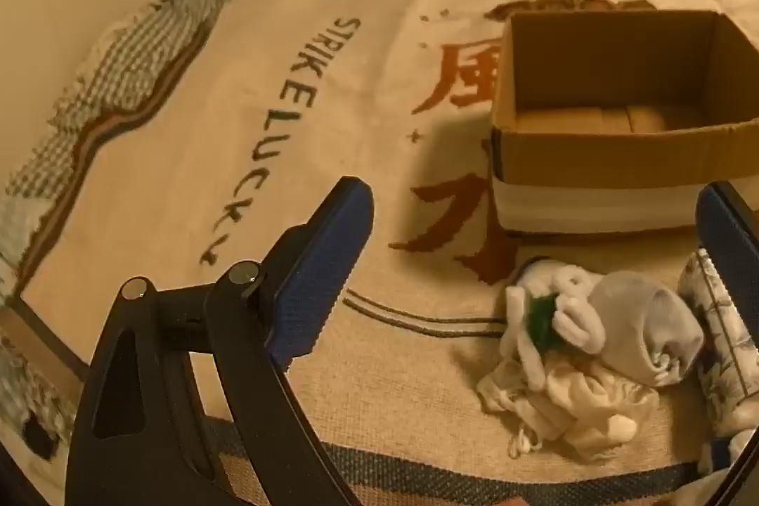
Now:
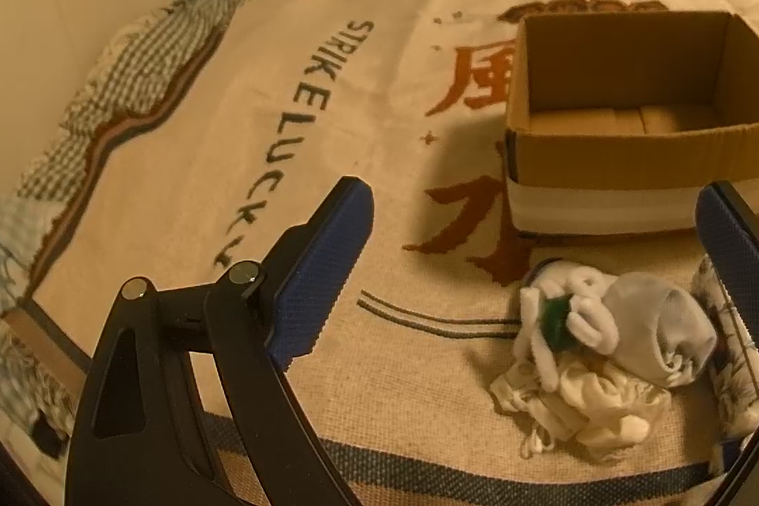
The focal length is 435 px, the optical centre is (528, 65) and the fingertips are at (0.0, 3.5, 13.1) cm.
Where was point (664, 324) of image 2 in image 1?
[651, 323]
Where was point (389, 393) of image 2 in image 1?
[376, 392]
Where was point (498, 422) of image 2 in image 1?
[485, 421]
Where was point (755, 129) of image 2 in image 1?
[741, 128]
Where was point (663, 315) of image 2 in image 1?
[649, 315]
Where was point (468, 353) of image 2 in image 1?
[454, 352]
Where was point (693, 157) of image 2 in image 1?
[680, 156]
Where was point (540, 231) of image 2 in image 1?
[526, 230]
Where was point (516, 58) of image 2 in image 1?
[503, 56]
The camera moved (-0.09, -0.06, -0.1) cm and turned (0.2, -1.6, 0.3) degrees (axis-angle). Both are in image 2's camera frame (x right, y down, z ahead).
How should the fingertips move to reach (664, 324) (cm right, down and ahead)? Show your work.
Same point in image 1: (651, 323)
Lens distortion: too large to triangulate
Depth by eye ≈ 18.7 cm
Right of the camera ≈ 7.0 cm
Down from the camera ≈ 13.3 cm
Offset = (right, down, depth) - fingertips = (7.0, 13.3, 18.7) - (0.0, 3.5, 13.1) = (7.0, 9.8, 5.6) cm
Between the fingers? no
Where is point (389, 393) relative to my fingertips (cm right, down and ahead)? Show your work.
Same point in image 1: (376, 392)
Lens distortion: too large to triangulate
Depth by eye ≈ 18.4 cm
Right of the camera ≈ -7.8 cm
Down from the camera ≈ 18.5 cm
Offset = (right, down, depth) - fingertips = (-7.8, 18.5, 18.4) - (0.0, 3.5, 13.1) = (-7.8, 15.0, 5.3) cm
Between the fingers? no
